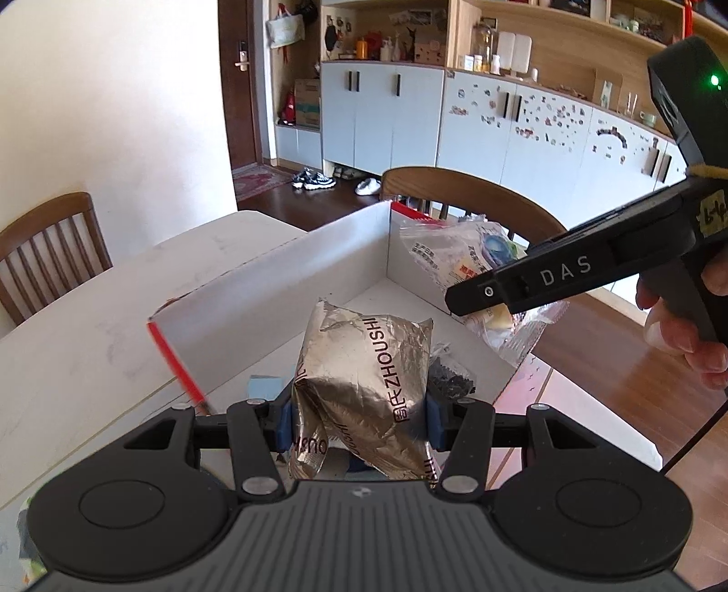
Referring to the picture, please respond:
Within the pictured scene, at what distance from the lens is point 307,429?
0.12 metres

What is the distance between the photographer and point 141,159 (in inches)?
35.20

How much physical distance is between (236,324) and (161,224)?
3.417ft

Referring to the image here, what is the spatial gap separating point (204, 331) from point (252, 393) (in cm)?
6.5

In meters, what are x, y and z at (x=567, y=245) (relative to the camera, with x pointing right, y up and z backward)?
(0.073, 0.021, -0.104)

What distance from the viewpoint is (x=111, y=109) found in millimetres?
714

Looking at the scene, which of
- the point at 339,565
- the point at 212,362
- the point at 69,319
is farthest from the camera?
the point at 69,319

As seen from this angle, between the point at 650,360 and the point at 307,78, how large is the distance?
118.73 inches

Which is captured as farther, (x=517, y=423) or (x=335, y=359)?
(x=335, y=359)

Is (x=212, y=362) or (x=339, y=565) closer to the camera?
(x=339, y=565)

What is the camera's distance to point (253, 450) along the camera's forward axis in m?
0.07

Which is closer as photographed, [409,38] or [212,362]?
[212,362]

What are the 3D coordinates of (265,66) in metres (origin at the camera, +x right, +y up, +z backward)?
(-0.812, 1.994, -2.275)

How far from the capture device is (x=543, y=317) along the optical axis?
176 mm

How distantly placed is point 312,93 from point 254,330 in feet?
8.27

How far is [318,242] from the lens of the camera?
1.049ft

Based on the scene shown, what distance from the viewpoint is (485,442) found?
0.248 ft

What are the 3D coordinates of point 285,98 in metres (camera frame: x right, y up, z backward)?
(-0.652, 1.759, -2.488)

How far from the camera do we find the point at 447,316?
387 mm

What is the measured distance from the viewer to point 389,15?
1763mm

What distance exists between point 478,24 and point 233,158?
229.9 cm

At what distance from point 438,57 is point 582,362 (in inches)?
72.87

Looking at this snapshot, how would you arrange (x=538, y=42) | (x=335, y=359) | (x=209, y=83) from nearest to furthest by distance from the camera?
(x=335, y=359) < (x=209, y=83) < (x=538, y=42)
